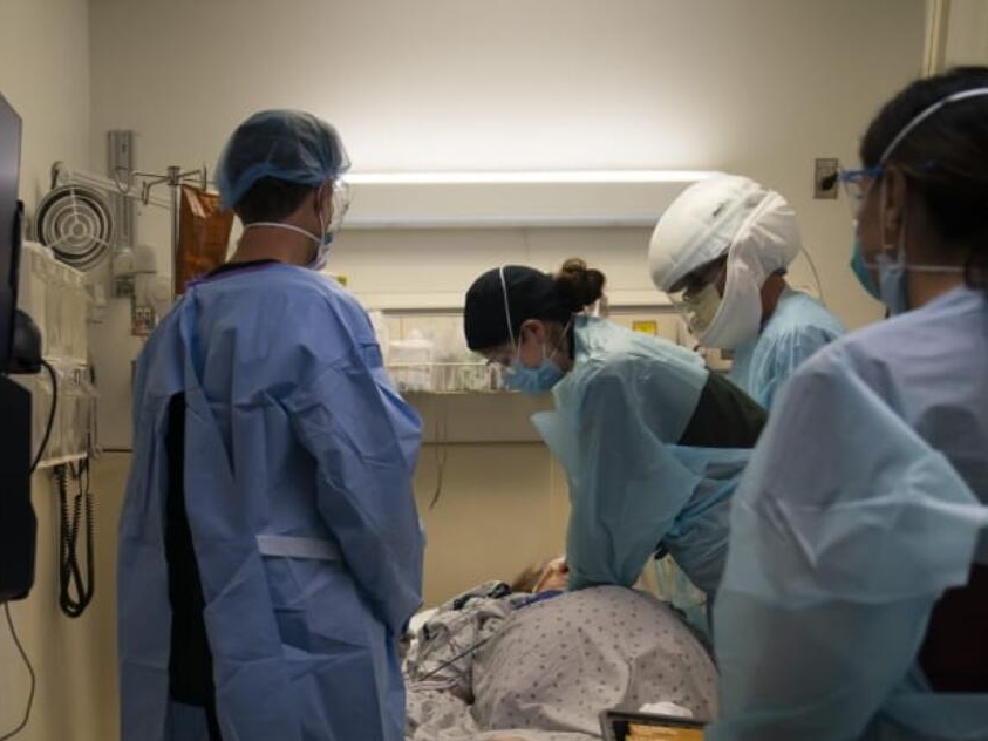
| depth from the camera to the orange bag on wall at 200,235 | 3.3 m |
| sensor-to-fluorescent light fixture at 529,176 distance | 3.8 m |
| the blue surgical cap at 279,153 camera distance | 2.3 m |
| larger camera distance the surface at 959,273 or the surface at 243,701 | the surface at 243,701 |
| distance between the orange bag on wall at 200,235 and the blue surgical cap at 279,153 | 1.1 m |
